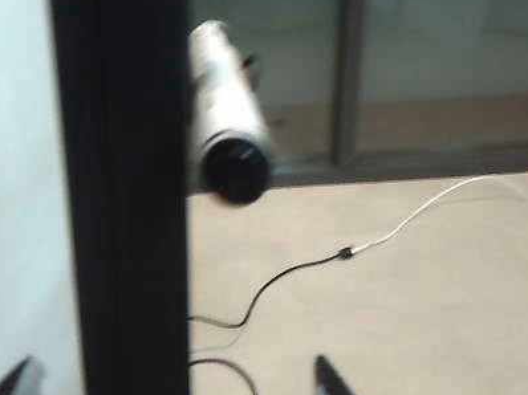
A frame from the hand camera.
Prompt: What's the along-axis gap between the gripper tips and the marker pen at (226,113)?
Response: The marker pen at (226,113): 2.3 in.

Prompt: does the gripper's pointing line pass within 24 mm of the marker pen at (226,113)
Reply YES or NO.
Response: YES

